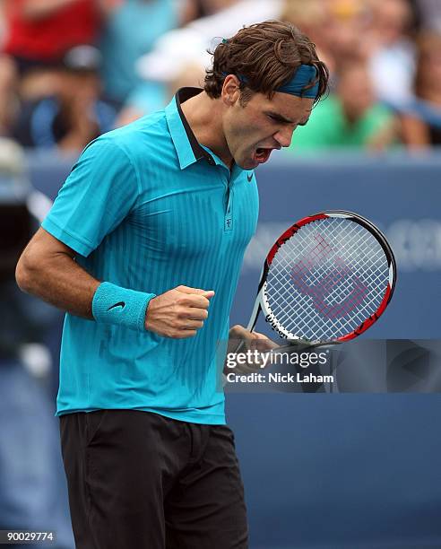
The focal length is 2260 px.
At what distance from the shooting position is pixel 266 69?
18.3 ft

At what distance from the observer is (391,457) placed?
1000cm

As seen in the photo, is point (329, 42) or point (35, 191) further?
point (329, 42)

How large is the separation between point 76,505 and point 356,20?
7.64 m

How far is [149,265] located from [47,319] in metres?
3.59

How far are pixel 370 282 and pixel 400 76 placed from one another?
847 centimetres

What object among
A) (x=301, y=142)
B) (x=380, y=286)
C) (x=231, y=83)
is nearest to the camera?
(x=231, y=83)

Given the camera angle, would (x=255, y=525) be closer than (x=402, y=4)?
Yes

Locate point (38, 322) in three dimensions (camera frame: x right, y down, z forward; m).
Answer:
(-0.74, 0.20, 9.25)

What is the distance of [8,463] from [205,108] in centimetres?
333

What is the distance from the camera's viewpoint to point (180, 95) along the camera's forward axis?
20.1 feet

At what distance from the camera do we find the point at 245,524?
20.5 ft

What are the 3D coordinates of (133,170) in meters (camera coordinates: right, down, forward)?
(-0.22, -0.26, 5.58)

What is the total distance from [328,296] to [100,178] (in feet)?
5.43

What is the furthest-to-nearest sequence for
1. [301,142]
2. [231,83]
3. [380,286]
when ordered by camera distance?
[301,142]
[380,286]
[231,83]

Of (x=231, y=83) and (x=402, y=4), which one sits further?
(x=402, y=4)

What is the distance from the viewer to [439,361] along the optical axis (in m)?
6.62

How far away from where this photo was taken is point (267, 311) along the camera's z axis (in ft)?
21.1

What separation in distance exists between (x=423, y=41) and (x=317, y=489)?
14.4 feet

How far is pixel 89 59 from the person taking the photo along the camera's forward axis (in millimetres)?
12820

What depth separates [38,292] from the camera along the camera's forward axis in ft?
18.6

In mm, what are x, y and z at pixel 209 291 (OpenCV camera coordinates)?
(-27, 42, 5379)

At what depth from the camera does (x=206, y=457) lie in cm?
614
